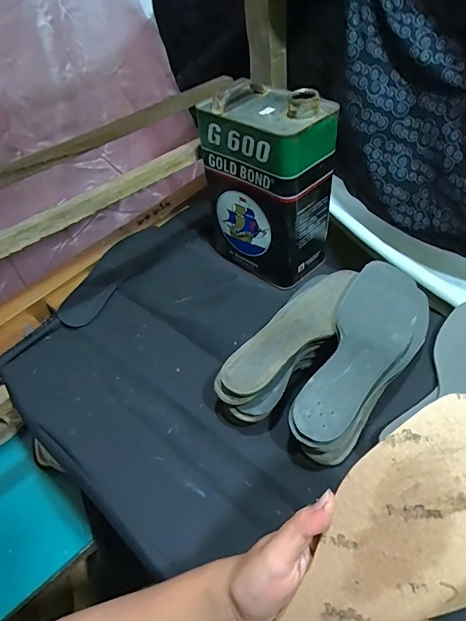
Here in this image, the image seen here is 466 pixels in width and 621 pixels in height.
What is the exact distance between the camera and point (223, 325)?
1.937 ft

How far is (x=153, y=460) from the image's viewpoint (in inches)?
17.79

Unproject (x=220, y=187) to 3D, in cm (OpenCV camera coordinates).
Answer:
(-1.8, -17.9, 59.2)

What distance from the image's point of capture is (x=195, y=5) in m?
0.81

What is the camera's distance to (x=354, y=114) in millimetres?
647

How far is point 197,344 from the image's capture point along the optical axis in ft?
1.89

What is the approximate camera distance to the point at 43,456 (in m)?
0.73

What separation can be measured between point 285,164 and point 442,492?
36.5 centimetres

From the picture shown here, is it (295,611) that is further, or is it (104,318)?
(104,318)

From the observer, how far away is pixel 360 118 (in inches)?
25.42

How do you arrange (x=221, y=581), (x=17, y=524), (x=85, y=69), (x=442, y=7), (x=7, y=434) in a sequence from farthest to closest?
(x=85, y=69), (x=7, y=434), (x=17, y=524), (x=442, y=7), (x=221, y=581)

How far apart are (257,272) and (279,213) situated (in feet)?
0.41

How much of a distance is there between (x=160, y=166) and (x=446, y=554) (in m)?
0.51

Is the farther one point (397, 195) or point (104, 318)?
point (397, 195)

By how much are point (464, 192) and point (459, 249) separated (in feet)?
0.35

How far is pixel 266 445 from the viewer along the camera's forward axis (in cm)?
45.5

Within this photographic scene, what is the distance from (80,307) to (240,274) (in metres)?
0.25

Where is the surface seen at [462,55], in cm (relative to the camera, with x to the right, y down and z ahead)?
(31.2, -34.6, 55.1)

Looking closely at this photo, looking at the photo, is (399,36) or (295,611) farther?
(399,36)

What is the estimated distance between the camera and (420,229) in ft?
2.27

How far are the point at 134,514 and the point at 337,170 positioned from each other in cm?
63.5

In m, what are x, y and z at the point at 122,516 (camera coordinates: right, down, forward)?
(-0.116, 0.215, 0.424)

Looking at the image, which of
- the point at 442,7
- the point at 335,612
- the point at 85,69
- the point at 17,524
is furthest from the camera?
the point at 85,69
